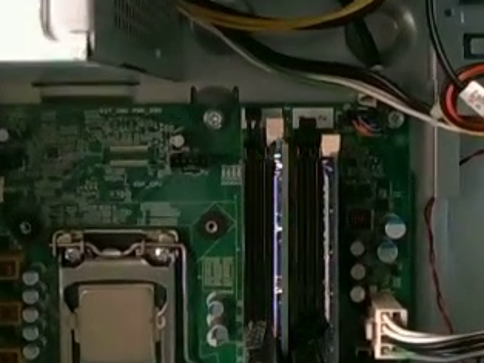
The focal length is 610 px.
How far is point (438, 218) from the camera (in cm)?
25.8
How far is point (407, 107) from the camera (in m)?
0.236
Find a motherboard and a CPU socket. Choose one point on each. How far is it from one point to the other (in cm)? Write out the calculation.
Motherboard: at (42, 260), depth ≈ 24.5 cm
CPU socket: at (117, 275), depth ≈ 24.2 cm
Difference across the image ≈ 3.2 cm
Depth difference = 24.5 − 24.2 = 0.3 cm
Total distance = √(difference across the image² + depth difference²) = √(3.2² + 0.3²) = 3.2 cm
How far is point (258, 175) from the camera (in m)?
0.241
